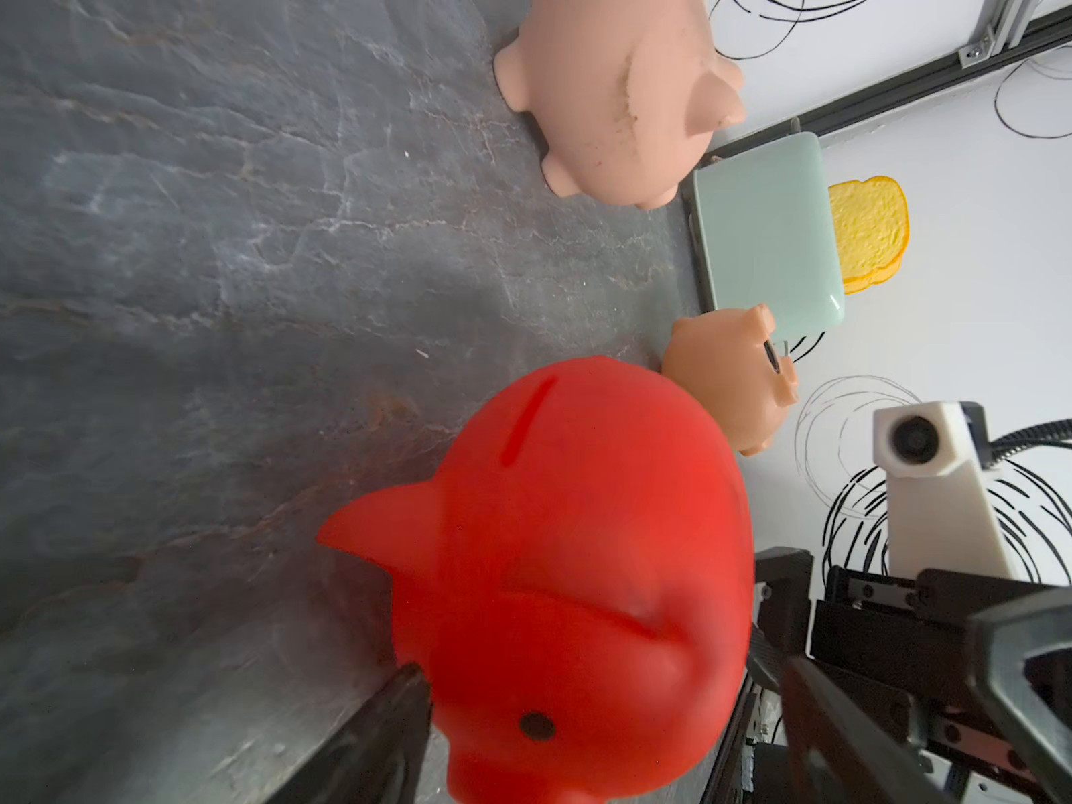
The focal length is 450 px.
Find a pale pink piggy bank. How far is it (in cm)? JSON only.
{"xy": [618, 74], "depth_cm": 20.9}
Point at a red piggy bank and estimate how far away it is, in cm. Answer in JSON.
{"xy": [569, 554], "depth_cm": 9.5}
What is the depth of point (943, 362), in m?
0.65
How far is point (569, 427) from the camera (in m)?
0.11
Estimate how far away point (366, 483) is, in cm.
13.7
